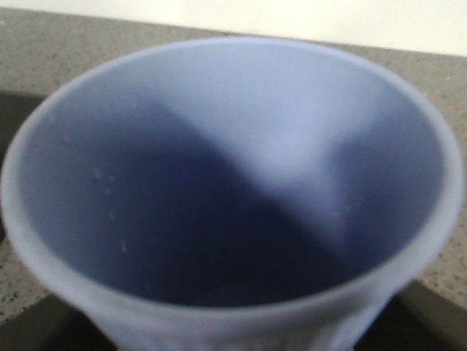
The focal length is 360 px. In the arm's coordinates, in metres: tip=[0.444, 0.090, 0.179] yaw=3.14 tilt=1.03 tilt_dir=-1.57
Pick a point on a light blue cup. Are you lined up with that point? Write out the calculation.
Light blue cup: at (226, 193)
Going straight down, the gripper lands at: (238, 280)
Gap right in the image ≈ -0.003 m
Gap up in the image ≈ 0.015 m
Image right, in the arm's axes = (cos(yaw), sin(yaw)) = (cos(3.14), sin(3.14)) = (-1.000, 0.002)
Image up, in the arm's axes = (-sin(yaw), cos(yaw)) = (-0.002, -1.000)
Move = gap right * image right + gap up * image up = -0.003 * (-1.000, 0.002) + 0.015 * (-0.002, -1.000) = (0.003, -0.015) m
New position = tip + move = (0.444, 0.090) + (0.003, -0.015) = (0.447, 0.075) m
Length of the move = sqrt(0.003^2 + (-0.015)^2) = 0.015 m
Lined up (within 0.02 m)? 0.015 < 0.02, so yes
